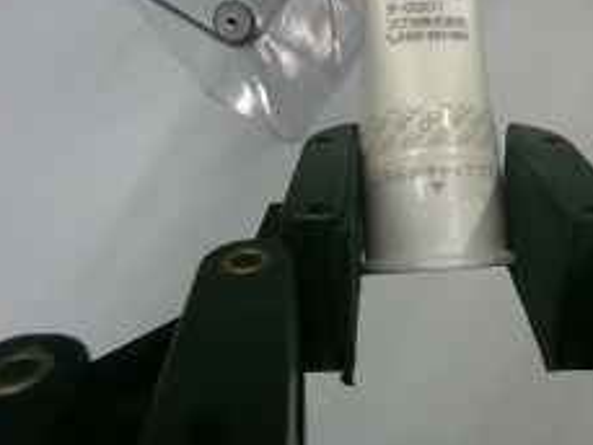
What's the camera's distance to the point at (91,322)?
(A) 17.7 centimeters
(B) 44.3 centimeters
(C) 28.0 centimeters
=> C
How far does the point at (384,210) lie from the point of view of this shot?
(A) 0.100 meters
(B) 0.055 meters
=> A
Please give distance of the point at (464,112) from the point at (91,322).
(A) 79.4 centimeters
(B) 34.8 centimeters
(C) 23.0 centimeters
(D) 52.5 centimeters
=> C
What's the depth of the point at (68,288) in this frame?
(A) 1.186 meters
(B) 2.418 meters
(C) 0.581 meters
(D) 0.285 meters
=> D
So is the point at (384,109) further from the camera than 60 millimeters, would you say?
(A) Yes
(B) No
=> A
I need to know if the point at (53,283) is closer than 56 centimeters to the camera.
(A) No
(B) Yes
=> B
